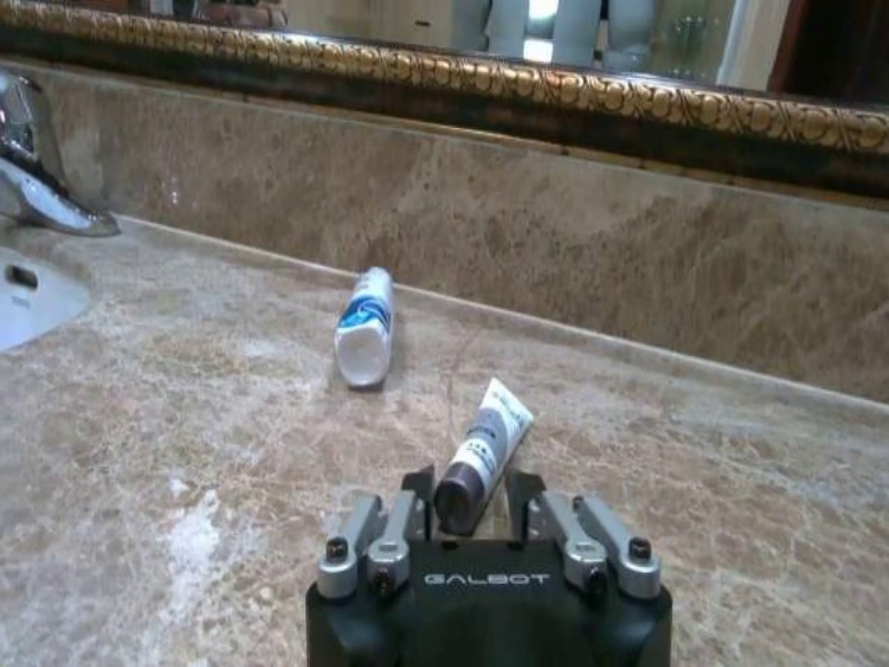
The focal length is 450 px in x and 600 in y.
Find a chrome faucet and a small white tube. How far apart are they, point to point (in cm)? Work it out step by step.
Chrome faucet: pixel (35, 195), depth: about 48.1 cm
Small white tube: pixel (363, 339), depth: about 29.2 cm
Offset across the image: about 40.0 cm
Depth offset = 48.1 - 29.2 = 18.9 cm
Straight-line distance = sqrt(offset across the image^2 + depth offset^2) = sqrt(40.0^2 + 18.9^2) = 44.2 cm
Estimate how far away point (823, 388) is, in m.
0.409
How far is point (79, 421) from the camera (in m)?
0.238
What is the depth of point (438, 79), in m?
0.427
